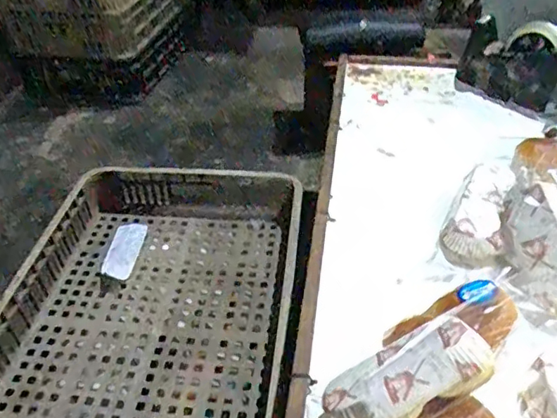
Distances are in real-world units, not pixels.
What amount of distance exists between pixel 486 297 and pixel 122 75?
1.164 meters

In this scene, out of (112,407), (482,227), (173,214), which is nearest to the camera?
(482,227)

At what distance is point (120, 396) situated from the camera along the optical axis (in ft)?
2.381

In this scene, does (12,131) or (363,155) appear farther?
(12,131)

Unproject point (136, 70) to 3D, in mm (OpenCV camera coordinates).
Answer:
(-389, -379, 1435)

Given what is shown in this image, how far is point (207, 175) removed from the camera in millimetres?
992

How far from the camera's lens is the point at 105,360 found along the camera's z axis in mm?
779

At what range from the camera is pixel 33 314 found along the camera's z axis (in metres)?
0.836

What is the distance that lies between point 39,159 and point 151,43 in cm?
44.9

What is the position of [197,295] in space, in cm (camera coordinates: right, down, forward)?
(-13.4, 14.2, 86.8)

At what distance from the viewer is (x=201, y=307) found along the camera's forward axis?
84.5 cm

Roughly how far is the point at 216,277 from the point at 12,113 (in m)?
0.726

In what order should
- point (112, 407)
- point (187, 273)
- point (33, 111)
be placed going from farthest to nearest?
1. point (33, 111)
2. point (187, 273)
3. point (112, 407)

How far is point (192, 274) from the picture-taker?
35.37 inches

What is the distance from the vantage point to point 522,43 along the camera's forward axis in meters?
0.885

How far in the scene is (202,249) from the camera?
941 millimetres

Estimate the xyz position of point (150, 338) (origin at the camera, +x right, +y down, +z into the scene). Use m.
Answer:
(-0.194, 0.197, 0.799)

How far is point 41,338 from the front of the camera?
794mm

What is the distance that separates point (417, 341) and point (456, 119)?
0.509m

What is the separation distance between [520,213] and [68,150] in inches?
46.77

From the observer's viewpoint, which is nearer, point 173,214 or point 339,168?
point 339,168

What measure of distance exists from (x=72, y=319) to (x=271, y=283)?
322 mm

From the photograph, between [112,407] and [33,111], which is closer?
[112,407]
